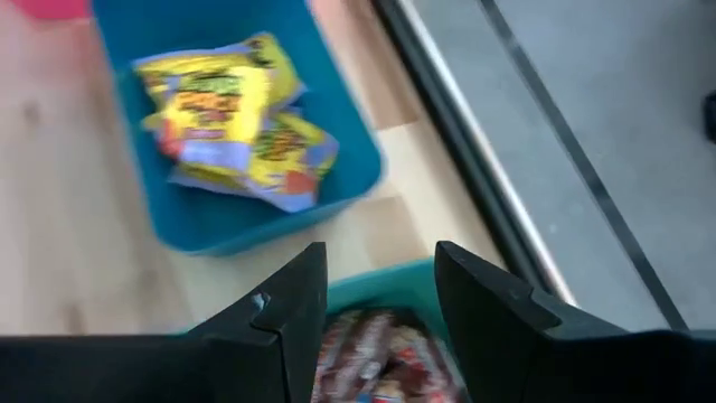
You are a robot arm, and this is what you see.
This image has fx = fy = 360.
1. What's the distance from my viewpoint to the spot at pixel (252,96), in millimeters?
From the viewpoint of this photo, the spot at pixel (252,96) is 229 mm away.
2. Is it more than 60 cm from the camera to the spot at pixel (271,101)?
no
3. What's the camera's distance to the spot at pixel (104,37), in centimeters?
From the viewpoint of this photo, the spot at pixel (104,37) is 20.9 cm away.
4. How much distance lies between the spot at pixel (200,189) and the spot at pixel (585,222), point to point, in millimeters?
The spot at pixel (585,222) lies at a distance from the spot at pixel (200,189) of about 1463 mm.
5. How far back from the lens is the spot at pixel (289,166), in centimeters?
Looking through the camera, the spot at pixel (289,166) is about 23.9 cm away.
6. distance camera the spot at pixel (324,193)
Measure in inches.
The z-distance from the camera to the spot at pixel (324,193) is 10.3 in.
